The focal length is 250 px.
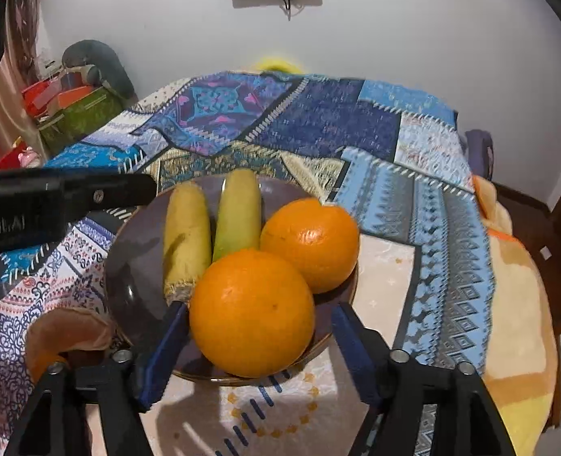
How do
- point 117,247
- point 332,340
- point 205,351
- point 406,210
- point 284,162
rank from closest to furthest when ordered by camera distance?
point 205,351, point 332,340, point 117,247, point 406,210, point 284,162

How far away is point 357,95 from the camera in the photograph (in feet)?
1.320

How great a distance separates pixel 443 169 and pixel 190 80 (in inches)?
19.40

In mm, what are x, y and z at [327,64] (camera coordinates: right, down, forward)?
(240, -785, 1008)

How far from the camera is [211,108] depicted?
39.0 centimetres

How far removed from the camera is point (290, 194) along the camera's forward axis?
22.9 centimetres

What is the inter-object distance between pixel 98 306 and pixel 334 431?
20.2 centimetres

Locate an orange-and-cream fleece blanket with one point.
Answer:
[516,300]

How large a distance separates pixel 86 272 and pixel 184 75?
135.3 cm

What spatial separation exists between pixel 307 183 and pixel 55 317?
0.276 m

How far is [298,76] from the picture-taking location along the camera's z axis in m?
0.484

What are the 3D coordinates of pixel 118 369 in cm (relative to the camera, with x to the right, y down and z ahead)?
(-5.3, 4.6, 6.0)

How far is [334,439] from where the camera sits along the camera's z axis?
4.14 inches

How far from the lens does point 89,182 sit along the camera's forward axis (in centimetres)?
8.4

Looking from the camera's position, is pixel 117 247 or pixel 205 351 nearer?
pixel 205 351

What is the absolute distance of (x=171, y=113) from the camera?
1.127ft

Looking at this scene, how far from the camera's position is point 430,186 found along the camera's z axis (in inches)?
10.58

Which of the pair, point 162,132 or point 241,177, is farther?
point 162,132
